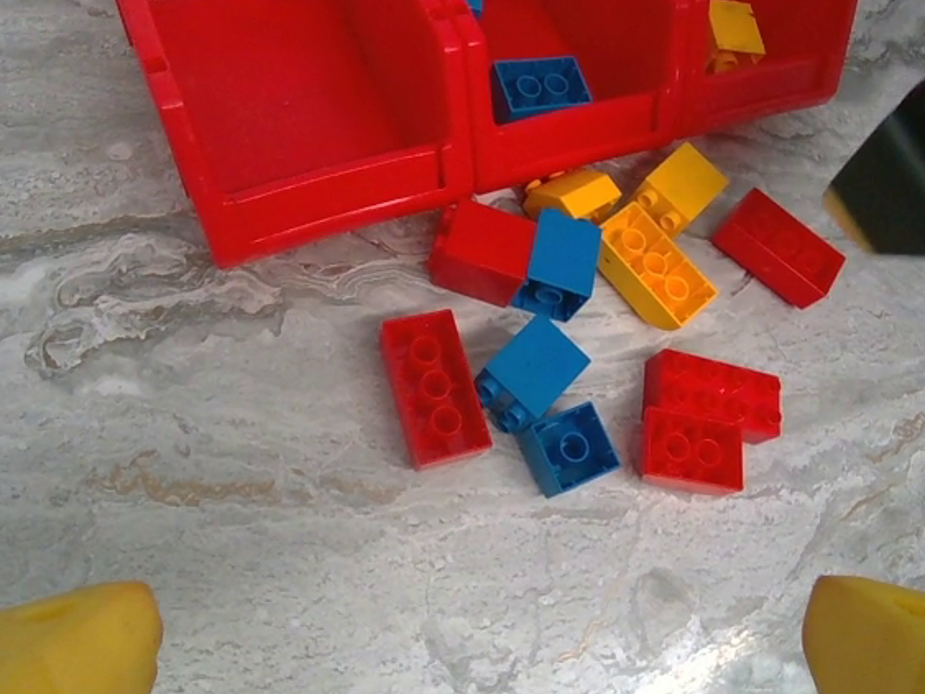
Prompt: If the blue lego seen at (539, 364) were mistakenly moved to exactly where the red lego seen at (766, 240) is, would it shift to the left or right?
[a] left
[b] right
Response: b

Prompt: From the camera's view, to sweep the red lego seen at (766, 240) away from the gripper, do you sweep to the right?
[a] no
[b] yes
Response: b

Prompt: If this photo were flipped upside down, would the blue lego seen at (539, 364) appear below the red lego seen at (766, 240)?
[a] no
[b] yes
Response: a

